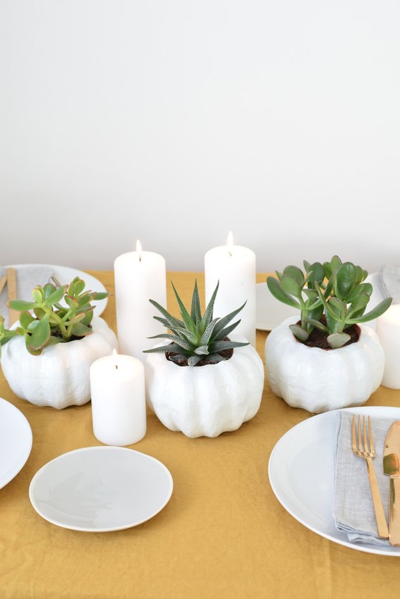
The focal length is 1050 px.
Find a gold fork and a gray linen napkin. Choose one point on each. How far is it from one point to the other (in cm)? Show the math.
Gold fork: pixel (368, 457), depth ≈ 124.2 cm
Gray linen napkin: pixel (359, 483), depth ≈ 120.6 cm
Difference in the image plane ≈ 3.0 cm
Depth difference = 124.2 - 120.6 = 3.6 cm
Distance = sqrt(difference in the image plane^2 + depth difference^2) = sqrt(3.0^2 + 3.6^2) = 4.7 cm
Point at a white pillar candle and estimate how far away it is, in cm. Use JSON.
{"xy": [135, 299], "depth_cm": 139.9}
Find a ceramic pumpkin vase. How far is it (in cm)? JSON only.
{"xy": [204, 393], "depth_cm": 128.1}
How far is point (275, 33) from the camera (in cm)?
186.8
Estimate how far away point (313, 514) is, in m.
1.177
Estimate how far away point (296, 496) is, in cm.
119.9
